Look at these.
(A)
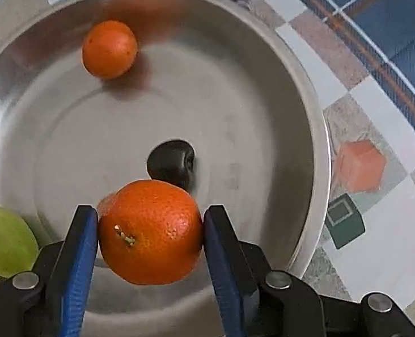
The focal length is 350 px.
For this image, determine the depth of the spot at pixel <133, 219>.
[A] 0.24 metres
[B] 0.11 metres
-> B
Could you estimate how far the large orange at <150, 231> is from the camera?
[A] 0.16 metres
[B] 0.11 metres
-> B
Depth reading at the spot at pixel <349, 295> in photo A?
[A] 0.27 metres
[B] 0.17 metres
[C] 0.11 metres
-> B
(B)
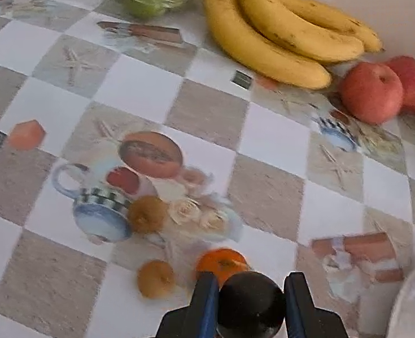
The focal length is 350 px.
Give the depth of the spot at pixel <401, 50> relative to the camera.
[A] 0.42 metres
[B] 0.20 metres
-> A
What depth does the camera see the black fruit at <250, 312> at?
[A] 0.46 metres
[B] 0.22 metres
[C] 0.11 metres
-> C
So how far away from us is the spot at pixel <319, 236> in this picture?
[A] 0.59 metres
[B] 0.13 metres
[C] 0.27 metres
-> C
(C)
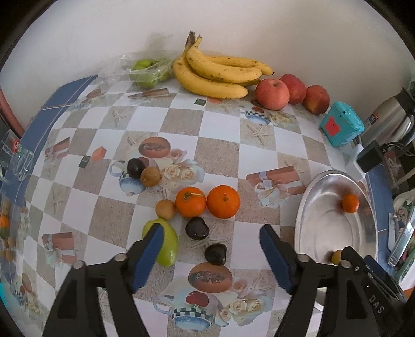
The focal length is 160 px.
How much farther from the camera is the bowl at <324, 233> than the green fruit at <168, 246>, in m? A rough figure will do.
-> 0.05 metres.
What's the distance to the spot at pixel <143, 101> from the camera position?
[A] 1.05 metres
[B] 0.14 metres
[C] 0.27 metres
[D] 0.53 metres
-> C
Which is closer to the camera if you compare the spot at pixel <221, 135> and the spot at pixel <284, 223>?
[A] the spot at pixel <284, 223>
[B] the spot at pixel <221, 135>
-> A
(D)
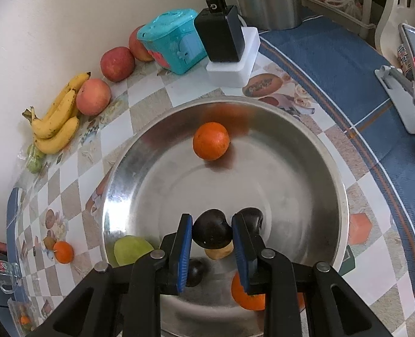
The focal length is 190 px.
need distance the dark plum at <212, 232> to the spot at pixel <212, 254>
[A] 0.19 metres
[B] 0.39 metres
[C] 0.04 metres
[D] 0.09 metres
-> C
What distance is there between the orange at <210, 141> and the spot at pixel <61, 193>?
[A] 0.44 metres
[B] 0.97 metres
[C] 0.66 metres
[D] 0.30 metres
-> D
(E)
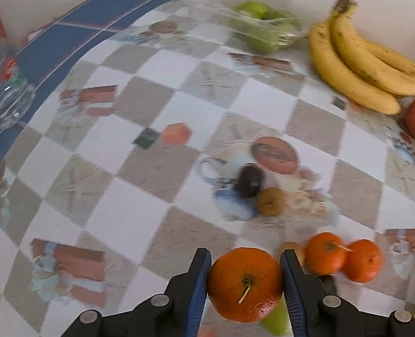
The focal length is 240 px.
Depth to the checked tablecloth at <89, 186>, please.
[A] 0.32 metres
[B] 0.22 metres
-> B
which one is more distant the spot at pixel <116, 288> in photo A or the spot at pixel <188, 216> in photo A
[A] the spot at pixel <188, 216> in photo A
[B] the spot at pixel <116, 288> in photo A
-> B
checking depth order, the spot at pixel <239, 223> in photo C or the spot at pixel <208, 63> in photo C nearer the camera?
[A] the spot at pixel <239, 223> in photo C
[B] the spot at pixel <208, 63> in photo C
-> A
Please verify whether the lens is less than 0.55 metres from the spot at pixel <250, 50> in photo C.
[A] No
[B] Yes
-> B
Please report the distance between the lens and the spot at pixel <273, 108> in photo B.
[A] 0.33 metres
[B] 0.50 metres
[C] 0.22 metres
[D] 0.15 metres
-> A
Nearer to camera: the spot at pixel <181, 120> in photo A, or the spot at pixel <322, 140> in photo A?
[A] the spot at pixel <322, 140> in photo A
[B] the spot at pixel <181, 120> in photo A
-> A
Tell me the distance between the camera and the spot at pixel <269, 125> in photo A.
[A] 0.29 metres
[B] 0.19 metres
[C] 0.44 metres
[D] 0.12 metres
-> B
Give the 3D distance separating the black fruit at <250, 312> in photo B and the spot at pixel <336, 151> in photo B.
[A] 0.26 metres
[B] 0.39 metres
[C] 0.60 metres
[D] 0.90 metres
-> A
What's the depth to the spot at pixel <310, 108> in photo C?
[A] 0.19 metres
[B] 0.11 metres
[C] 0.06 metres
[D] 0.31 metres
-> D
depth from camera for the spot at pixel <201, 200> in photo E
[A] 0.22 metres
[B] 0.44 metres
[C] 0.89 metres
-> A
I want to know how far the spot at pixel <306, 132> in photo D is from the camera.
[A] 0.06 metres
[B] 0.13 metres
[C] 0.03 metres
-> B
